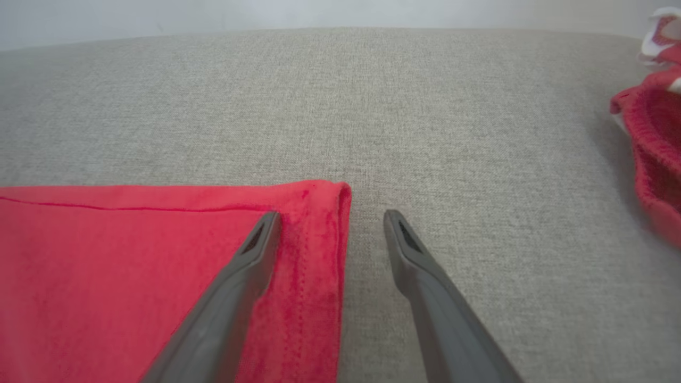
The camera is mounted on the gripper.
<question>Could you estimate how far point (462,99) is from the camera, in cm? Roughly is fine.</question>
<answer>approximately 15 cm</answer>
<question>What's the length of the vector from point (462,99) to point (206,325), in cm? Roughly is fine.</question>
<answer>approximately 17 cm</answer>
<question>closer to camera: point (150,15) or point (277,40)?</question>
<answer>point (277,40)</answer>
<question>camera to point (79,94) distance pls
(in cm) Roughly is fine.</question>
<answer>approximately 19 cm</answer>
